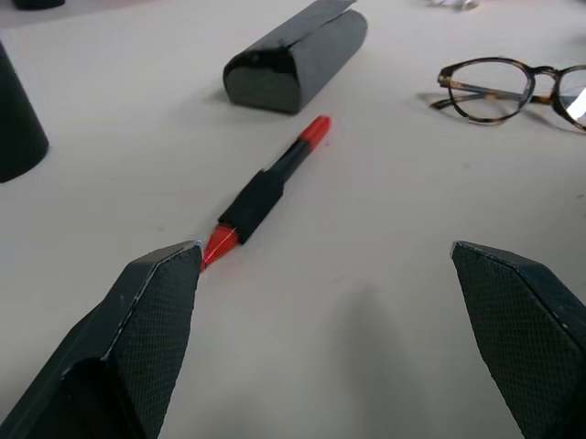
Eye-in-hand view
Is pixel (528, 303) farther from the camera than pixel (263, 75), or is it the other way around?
pixel (263, 75)
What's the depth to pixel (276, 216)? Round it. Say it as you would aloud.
seventeen centimetres
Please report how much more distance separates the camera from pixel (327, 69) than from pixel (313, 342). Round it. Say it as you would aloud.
fourteen centimetres
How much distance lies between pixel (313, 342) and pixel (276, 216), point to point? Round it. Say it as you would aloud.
seven centimetres
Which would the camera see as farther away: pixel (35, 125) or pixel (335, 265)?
pixel (35, 125)
